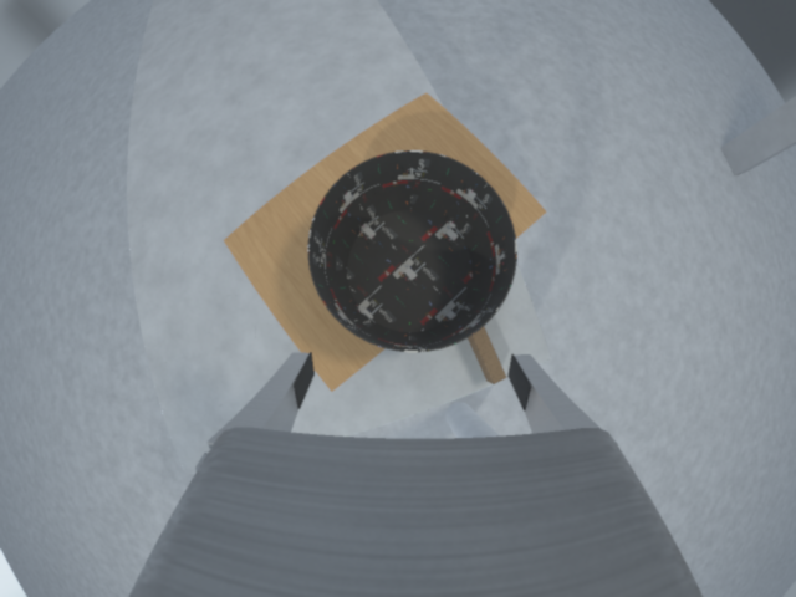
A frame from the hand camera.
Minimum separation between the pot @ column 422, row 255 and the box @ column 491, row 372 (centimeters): 1.6
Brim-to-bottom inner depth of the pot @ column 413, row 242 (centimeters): 12.8
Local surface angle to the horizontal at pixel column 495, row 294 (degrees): 86
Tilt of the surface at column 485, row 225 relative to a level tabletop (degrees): 82
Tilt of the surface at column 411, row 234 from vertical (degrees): 90
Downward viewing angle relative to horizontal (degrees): 83
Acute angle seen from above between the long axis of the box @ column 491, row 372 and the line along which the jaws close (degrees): 65
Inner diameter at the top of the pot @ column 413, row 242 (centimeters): 21.7
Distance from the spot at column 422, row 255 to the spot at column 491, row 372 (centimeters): 18.6
